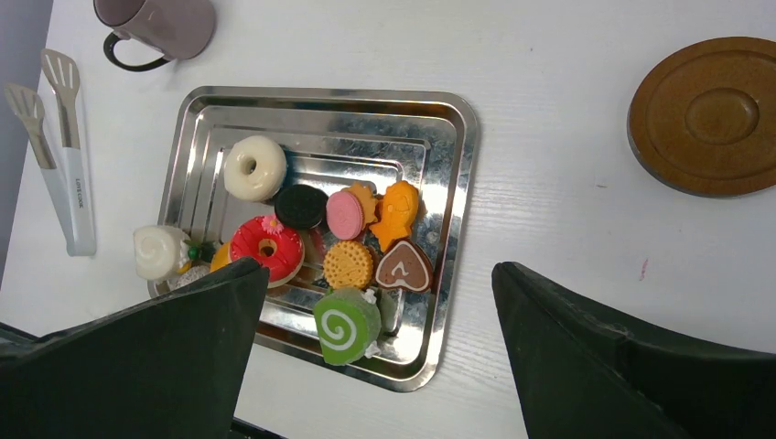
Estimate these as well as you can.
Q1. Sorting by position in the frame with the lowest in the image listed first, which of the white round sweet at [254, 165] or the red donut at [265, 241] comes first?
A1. the red donut

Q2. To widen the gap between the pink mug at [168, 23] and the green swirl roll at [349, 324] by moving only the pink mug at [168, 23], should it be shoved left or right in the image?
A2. left

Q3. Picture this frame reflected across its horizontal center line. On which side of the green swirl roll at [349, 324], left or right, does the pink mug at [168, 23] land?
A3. left

